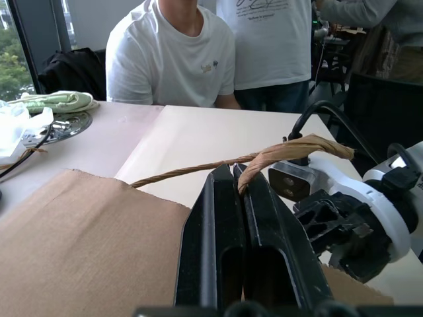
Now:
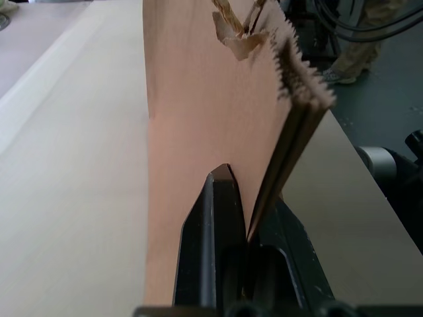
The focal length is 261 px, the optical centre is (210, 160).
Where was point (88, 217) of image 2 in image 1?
out of view
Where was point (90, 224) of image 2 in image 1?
out of view
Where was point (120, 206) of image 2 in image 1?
out of view
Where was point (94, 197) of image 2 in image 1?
out of view
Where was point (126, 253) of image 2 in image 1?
out of view
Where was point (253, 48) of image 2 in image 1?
moved
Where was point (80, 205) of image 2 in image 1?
out of view
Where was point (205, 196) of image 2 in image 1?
on the gripper
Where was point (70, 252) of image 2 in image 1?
out of view
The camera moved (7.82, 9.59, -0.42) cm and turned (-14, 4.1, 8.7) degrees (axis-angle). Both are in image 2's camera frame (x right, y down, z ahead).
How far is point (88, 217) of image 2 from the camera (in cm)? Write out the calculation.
Match in image 1: out of view, so can't triangulate
Depth by eye ~ 18.0 cm
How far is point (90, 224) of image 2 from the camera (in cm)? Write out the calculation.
Match in image 1: out of view, so can't triangulate
Depth by eye ~ 17.7 cm
